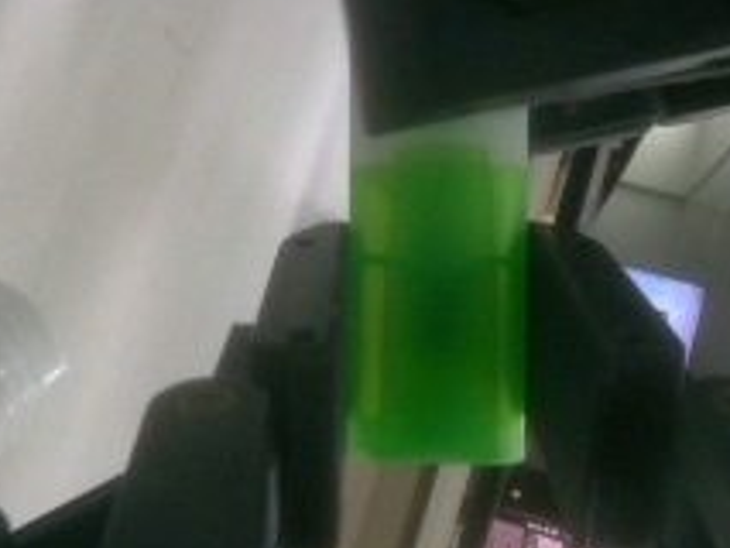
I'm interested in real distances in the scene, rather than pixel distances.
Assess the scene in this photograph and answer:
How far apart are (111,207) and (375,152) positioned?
9.4cm

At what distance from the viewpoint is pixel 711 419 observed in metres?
0.063

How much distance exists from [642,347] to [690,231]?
4.112m

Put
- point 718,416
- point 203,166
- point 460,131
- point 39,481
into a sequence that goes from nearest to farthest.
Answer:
1. point 718,416
2. point 460,131
3. point 39,481
4. point 203,166

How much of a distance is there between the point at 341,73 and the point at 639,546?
0.786 feet

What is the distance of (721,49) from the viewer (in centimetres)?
7.3

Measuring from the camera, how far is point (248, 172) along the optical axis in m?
0.229

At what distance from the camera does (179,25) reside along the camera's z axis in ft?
0.546

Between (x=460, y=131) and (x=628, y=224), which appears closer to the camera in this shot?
(x=460, y=131)

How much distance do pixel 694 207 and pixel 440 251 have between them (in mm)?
4145

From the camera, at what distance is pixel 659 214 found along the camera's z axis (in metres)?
3.913

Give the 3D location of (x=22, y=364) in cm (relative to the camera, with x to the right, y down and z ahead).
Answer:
(-5.0, 1.3, 10.8)

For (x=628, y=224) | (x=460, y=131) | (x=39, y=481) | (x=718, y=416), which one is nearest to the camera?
(x=718, y=416)

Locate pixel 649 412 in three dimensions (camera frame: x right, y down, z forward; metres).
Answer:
(0.026, 0.013, 0.068)

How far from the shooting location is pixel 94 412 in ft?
0.595

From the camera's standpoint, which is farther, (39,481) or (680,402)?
(39,481)

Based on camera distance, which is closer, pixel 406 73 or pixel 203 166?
pixel 406 73

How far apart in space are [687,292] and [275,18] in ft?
12.849

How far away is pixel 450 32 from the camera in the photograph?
7.2 cm

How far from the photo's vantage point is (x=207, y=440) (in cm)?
6.2

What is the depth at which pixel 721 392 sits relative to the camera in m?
0.067

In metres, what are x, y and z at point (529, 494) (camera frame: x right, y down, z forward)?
(0.402, 0.537, 1.840)
